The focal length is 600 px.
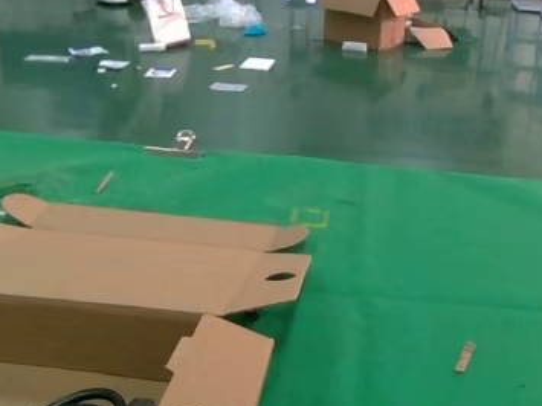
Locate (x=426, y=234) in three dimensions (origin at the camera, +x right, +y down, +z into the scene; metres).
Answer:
(0.157, 0.031, 0.594)

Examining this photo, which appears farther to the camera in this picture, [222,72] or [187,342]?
[222,72]

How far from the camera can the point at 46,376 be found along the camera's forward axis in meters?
0.432

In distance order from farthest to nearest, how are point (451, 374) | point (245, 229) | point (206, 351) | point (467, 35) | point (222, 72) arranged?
point (467, 35) > point (222, 72) > point (245, 229) > point (451, 374) > point (206, 351)

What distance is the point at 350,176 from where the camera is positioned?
0.713 m

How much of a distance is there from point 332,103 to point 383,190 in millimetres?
2503

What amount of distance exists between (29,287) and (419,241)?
344 millimetres

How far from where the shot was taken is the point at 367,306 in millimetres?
495

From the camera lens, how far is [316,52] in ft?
12.735

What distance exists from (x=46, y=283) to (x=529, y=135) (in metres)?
2.756

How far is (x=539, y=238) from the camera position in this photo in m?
0.586

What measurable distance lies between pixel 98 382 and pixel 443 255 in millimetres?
317

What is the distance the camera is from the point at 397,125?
9.417 feet

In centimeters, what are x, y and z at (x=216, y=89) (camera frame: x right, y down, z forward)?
(-29.2, -62.1, 326.8)

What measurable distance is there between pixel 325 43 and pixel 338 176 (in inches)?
139.91

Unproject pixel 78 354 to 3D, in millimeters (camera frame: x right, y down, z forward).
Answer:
(-130, 103, 431)

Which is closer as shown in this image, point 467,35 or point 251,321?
point 251,321

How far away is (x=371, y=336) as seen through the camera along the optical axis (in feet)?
1.516

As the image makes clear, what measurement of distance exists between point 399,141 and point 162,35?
1.862 m

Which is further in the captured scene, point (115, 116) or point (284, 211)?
point (115, 116)

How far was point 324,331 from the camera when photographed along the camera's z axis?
467 millimetres

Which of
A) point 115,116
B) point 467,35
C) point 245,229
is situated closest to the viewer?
point 245,229

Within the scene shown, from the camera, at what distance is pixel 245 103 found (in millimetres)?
3102
